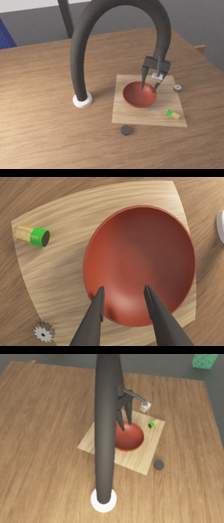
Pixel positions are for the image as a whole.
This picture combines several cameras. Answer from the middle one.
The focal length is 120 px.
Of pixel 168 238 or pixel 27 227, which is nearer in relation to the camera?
pixel 27 227

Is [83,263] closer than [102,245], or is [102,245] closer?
[83,263]

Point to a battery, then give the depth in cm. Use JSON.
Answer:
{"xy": [33, 235], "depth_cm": 12.9}

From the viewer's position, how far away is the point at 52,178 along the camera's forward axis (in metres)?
0.145

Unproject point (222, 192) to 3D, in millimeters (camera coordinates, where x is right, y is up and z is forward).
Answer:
(331, 206, 189)

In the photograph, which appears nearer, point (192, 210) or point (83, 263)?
point (83, 263)

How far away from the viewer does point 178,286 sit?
0.161 metres

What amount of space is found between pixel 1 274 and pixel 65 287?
0.461 feet

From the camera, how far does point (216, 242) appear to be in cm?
19.6

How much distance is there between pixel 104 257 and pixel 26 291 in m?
0.150

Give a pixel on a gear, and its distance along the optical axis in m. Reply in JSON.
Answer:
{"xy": [45, 330], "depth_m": 0.151}

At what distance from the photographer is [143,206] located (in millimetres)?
124

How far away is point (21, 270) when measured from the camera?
155 mm

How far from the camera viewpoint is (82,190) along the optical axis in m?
0.155

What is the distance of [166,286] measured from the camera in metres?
0.172

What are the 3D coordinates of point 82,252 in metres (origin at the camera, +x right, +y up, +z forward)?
(-0.042, 0.012, 0.165)

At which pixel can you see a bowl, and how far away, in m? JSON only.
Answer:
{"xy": [138, 262], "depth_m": 0.172}

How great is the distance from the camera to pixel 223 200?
0.626 feet

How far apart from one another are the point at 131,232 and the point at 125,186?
3.17 inches

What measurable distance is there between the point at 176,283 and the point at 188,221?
0.120 metres
